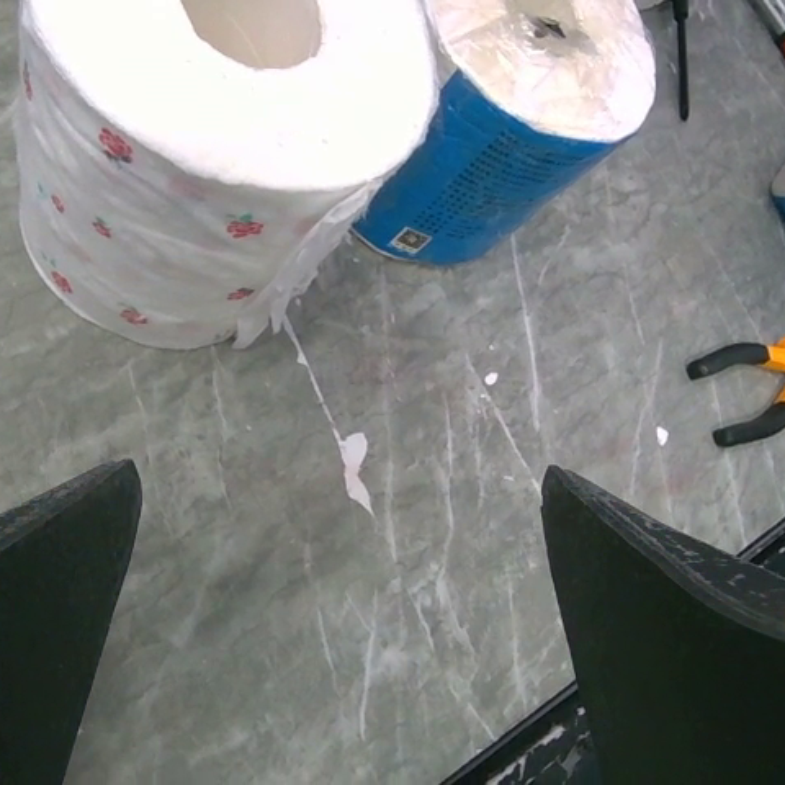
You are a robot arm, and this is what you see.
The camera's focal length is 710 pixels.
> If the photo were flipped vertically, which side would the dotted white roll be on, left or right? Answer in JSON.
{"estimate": "left"}
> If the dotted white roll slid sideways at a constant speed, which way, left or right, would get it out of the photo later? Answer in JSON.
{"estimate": "right"}
